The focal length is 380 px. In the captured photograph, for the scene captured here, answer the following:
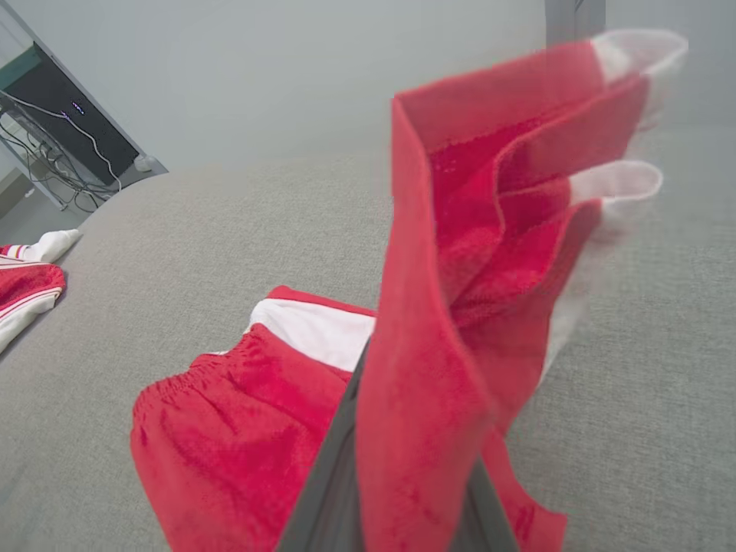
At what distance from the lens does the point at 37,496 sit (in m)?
0.257

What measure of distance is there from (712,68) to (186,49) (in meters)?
0.813

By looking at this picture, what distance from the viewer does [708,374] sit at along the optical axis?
15.4 centimetres

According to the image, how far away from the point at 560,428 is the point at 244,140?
0.836 meters

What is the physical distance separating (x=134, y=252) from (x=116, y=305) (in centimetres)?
8.2

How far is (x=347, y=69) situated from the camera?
60.6cm

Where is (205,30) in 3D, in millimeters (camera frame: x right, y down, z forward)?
(-277, -418, 647)

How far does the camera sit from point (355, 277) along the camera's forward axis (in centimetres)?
26.7

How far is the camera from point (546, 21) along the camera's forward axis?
0.452 metres

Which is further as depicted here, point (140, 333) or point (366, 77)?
point (366, 77)

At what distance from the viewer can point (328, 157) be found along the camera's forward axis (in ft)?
1.367

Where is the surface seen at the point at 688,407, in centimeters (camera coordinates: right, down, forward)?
(13.6, 5.6, 14.9)

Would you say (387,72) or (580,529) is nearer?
(580,529)

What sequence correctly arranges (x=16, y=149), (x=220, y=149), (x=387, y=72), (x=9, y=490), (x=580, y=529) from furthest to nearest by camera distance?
(x=16, y=149), (x=220, y=149), (x=387, y=72), (x=9, y=490), (x=580, y=529)

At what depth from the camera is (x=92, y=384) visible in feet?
0.972

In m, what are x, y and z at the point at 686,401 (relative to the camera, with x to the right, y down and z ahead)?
(0.137, 0.054, 0.151)

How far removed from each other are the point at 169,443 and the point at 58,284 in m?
0.363

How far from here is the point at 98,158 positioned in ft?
4.860

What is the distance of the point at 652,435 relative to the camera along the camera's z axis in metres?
0.148

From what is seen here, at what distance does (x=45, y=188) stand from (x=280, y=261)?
68.58 inches

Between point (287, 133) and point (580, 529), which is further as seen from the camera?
point (287, 133)

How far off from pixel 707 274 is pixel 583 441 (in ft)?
0.376

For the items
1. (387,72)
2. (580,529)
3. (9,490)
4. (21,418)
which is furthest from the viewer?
(387,72)
